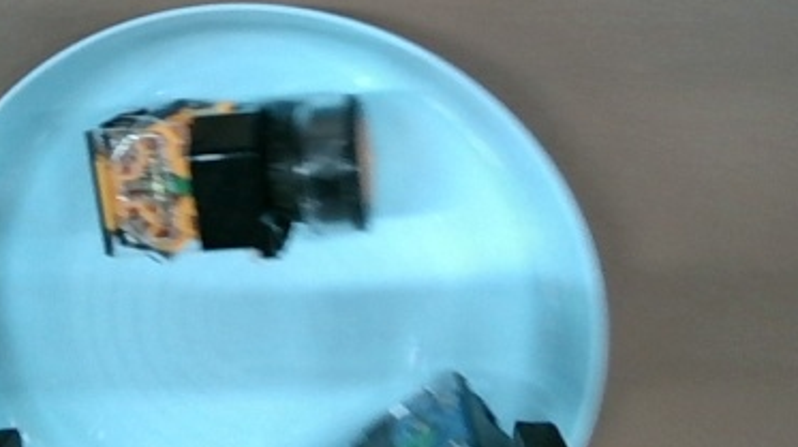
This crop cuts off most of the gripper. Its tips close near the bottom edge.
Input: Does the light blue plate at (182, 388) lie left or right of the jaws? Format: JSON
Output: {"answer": "left"}
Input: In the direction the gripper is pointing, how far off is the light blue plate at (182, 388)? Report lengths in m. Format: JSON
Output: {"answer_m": 0.078}
